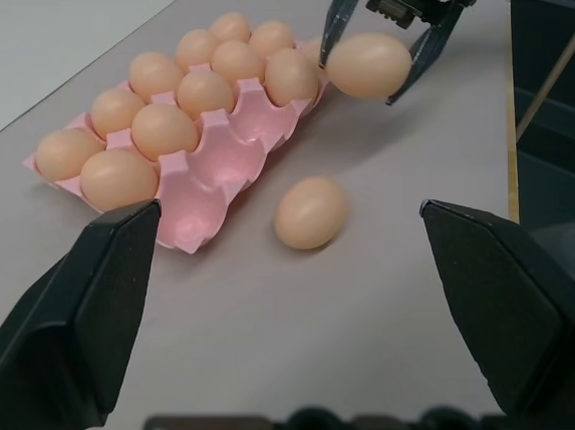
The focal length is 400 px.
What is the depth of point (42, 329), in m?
0.057
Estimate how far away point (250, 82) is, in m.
0.283
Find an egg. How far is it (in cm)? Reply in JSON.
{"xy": [370, 63], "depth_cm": 22.2}
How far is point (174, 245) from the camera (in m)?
0.215
